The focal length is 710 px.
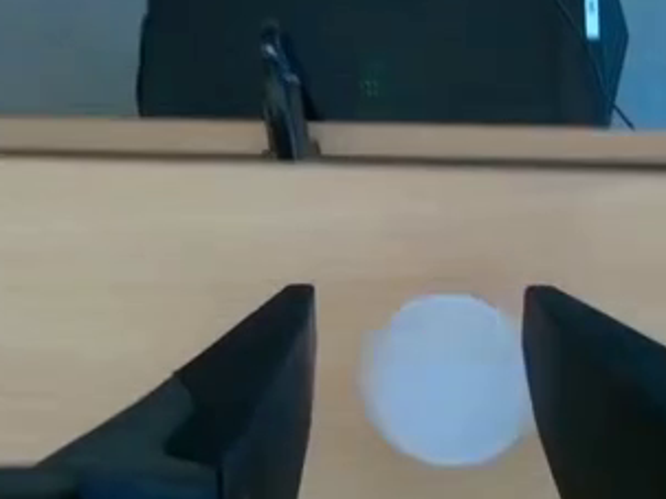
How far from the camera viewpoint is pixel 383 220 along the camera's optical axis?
173 millimetres

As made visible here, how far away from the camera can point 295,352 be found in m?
0.086

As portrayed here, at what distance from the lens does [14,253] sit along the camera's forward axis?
0.600 feet

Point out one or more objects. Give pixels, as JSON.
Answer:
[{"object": "pink bottle", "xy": [445, 383]}]

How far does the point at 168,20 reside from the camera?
0.708 meters

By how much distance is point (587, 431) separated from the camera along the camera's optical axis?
0.085 meters

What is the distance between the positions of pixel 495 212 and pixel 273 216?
0.054 metres

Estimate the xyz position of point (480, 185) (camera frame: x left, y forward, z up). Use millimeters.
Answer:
(-36, 172, 16)

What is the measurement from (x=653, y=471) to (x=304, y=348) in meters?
0.042

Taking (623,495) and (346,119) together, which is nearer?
(623,495)

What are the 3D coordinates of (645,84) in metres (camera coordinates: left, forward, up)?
(-0.518, 1.142, 0.273)

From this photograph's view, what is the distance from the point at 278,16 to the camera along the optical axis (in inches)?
27.52

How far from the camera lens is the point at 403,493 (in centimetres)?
17.0

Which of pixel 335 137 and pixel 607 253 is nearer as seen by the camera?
pixel 607 253

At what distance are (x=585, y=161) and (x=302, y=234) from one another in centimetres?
19.1

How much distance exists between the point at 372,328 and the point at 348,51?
561 millimetres

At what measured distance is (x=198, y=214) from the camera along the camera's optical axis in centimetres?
17.8

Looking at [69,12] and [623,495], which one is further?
[69,12]
